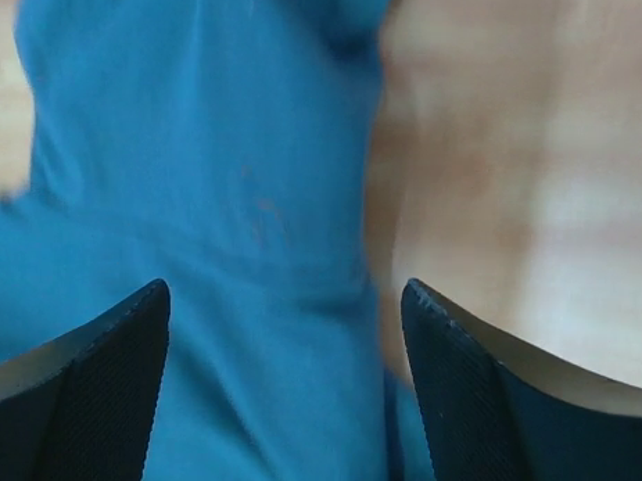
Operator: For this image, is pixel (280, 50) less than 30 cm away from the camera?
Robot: Yes.
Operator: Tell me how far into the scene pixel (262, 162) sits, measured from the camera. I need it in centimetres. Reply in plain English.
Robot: The depth of pixel (262, 162) is 18.1 cm.
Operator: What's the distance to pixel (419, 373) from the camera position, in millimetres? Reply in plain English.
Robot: From the lens, pixel (419, 373) is about 135 mm away.
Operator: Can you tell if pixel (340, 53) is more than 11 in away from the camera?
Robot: No.
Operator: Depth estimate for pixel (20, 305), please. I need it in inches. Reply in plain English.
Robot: From the lens, pixel (20, 305) is about 10.5 in away.
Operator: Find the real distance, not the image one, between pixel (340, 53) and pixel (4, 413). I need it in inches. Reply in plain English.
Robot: The distance separating pixel (340, 53) and pixel (4, 413) is roughly 6.2 in.
